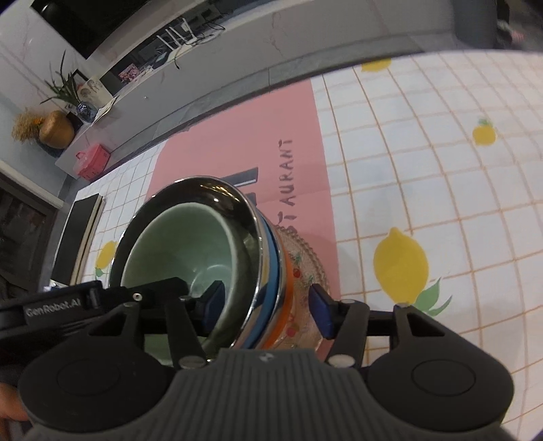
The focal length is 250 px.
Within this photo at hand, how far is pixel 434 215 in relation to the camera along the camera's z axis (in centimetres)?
19.5

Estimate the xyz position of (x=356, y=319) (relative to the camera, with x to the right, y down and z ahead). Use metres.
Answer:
(0.031, 0.032, 0.081)

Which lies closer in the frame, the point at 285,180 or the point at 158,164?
the point at 285,180

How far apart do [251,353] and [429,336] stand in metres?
0.058

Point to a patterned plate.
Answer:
(314, 261)

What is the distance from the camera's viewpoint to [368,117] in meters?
0.271

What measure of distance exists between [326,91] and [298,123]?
0.242 ft

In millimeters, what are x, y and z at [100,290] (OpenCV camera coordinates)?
(-94, 35, 118)

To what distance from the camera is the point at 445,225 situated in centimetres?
18.8

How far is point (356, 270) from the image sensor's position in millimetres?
210

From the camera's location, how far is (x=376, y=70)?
0.300m

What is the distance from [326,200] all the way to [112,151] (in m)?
1.968

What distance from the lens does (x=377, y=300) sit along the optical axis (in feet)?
0.628

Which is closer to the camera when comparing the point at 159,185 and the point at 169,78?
the point at 159,185

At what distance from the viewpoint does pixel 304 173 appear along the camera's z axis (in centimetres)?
27.5

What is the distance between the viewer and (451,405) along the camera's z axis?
0.034 m

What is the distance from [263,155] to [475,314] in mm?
292

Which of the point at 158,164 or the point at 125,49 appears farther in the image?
the point at 125,49

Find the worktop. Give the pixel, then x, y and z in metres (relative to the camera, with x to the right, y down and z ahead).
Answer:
(424,163), at (0.160, -0.066, 0.218)
